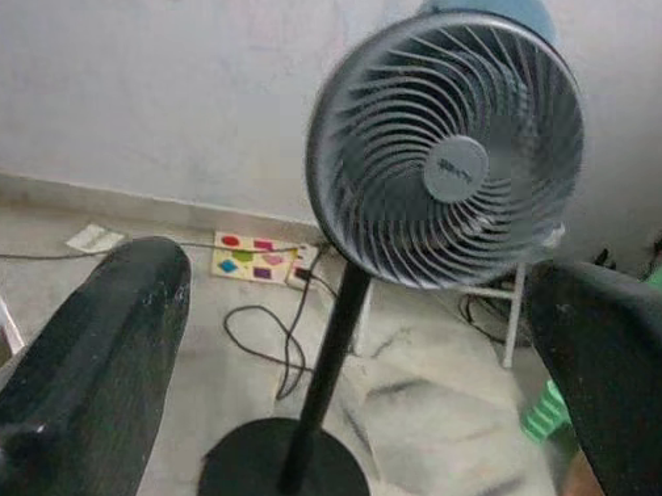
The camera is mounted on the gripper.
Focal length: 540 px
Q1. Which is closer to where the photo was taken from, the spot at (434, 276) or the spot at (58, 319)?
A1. The spot at (58, 319)

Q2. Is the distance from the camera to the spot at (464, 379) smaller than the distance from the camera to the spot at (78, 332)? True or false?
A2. False

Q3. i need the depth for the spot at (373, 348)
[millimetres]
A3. 1196 mm

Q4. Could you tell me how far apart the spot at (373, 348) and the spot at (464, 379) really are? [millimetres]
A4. 213 mm

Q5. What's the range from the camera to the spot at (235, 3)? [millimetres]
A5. 1137 mm

